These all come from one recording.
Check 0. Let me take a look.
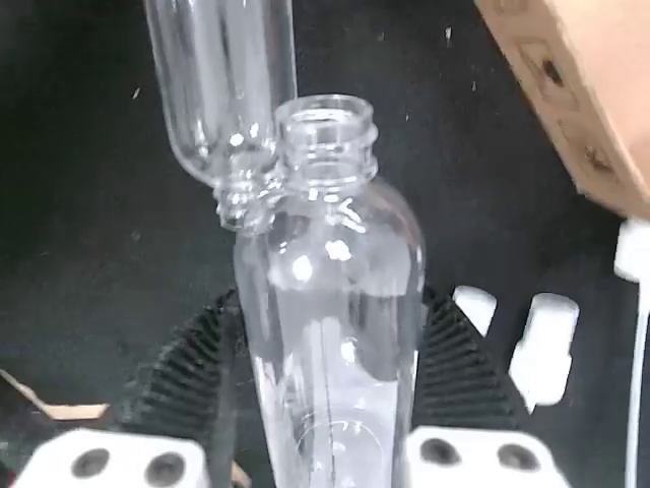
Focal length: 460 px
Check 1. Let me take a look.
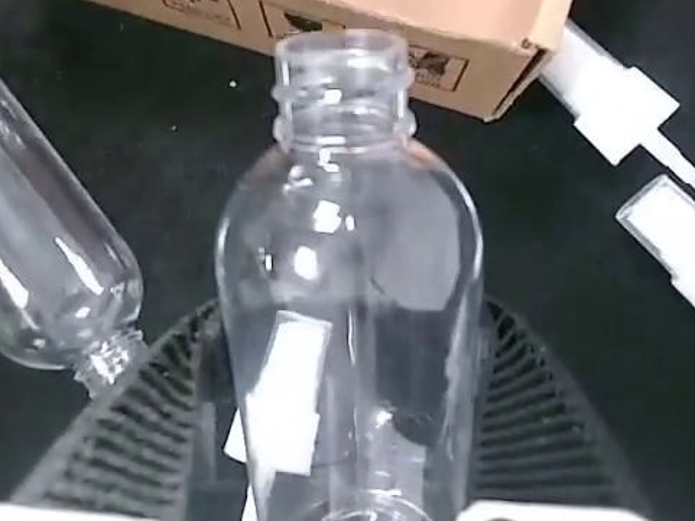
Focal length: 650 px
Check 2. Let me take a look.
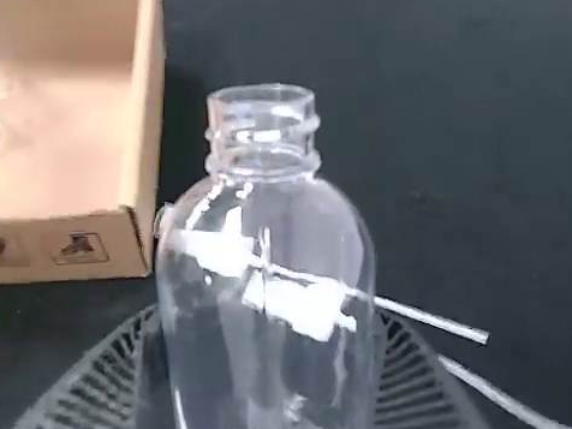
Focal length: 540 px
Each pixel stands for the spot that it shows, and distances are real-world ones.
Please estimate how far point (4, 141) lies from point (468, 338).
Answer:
Best guess: 0.243 metres.
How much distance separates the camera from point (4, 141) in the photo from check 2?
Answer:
About 0.277 metres.
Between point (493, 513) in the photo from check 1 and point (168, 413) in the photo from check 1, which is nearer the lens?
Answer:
Point (493, 513) in the photo from check 1, I think.
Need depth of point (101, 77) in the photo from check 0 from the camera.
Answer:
Approximately 0.162 metres.
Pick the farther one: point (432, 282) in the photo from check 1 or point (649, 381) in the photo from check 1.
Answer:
Point (649, 381) in the photo from check 1 lies farther out.
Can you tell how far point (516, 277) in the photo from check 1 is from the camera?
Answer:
Somewhere near 0.193 metres.
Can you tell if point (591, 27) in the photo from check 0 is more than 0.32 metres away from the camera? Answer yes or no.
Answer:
No.
